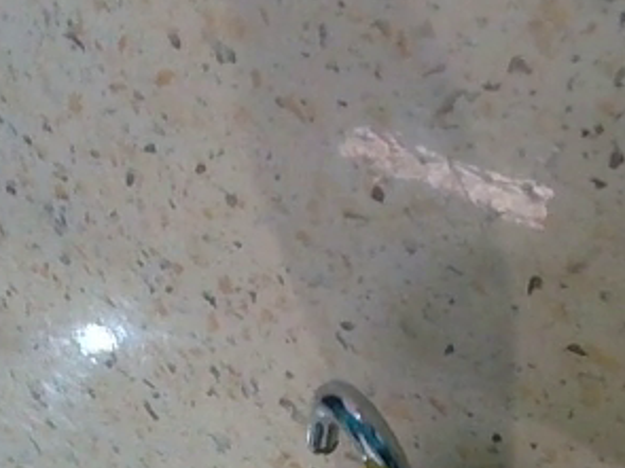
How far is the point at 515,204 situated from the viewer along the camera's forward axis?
9.0 cm

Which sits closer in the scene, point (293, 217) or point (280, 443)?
point (293, 217)

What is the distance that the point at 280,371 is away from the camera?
128 mm

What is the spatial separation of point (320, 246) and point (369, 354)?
0.02 metres

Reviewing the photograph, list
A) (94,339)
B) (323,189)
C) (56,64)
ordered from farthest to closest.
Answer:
1. (94,339)
2. (56,64)
3. (323,189)

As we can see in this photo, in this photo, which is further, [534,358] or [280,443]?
[280,443]

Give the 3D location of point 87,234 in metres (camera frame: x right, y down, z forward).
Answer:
(-0.038, 0.000, 0.145)

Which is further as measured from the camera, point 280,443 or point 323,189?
point 280,443

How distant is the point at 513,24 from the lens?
0.268 feet

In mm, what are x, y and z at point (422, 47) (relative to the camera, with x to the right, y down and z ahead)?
(12, -20, 89)

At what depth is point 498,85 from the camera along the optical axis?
8.6 centimetres

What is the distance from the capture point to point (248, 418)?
0.14m

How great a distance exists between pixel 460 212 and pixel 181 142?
0.147 feet

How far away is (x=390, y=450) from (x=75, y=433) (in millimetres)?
105

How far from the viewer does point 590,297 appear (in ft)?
0.29

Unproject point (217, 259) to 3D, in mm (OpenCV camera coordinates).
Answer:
(-14, 4, 126)

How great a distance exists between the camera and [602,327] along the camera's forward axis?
3.55 inches

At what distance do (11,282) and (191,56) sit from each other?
0.08m

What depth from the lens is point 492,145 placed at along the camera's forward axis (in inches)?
3.51

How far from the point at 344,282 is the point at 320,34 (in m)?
0.03

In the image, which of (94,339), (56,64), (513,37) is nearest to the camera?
(513,37)

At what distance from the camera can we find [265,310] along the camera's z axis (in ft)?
0.41
